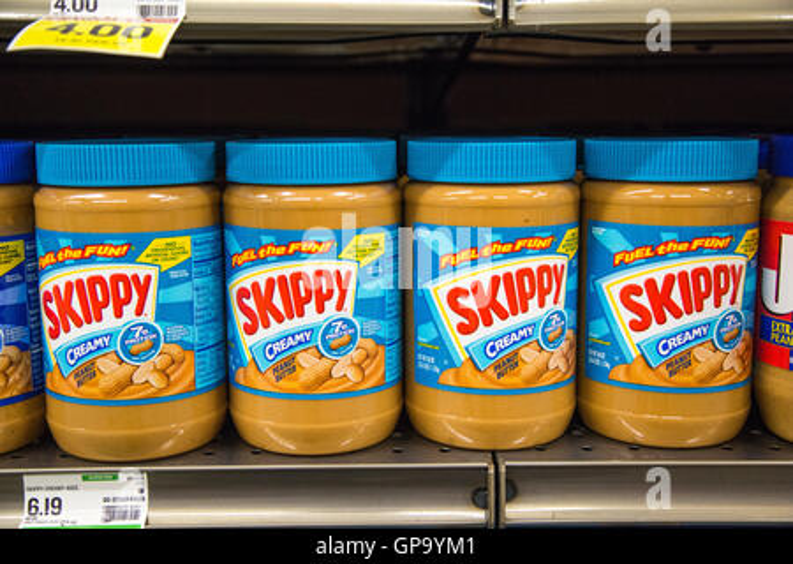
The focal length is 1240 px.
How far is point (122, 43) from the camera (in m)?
0.63
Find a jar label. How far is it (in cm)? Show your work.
Position in the image: (131, 314)
Opposite edges: (43, 316), (221, 314)
Span in pixels = √((221 − 43)² + (316 − 314)²) = 178 px
True span ≈ 9.7 cm
Depth = focal length × true span ÷ span in pixels = 1240 × 9.7 ÷ 178 = 67.6 cm
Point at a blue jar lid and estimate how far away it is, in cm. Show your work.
Position in the image: (124, 163)
Opposite edges: (36, 163), (214, 161)
Span in pixels = √((214 − 36)² + (163 − 161)²) = 178 px
True span ≈ 9.5 cm
Depth = focal length × true span ÷ span in pixels = 1240 × 9.5 ÷ 178 = 66.2 cm
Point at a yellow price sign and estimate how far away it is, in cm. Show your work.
Position in the image: (97, 36)
Opposite edges: (14, 37), (171, 36)
Span in pixels = √((171 − 14)² + (37 − 36)²) = 157 px
True span ≈ 7.9 cm
Depth = focal length × true span ÷ span in pixels = 1240 × 7.9 ÷ 157 = 62.4 cm
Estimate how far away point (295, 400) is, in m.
0.69
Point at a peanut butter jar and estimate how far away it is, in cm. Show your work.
Position in the image: (131, 296)
Opposite edges: (124, 141), (138, 459)
Span in pixels = √((138 − 124)² + (459 − 141)²) = 318 px
True span ≈ 17.3 cm
Depth = focal length × true span ÷ span in pixels = 1240 × 17.3 ÷ 318 = 67.5 cm
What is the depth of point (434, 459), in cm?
69.0
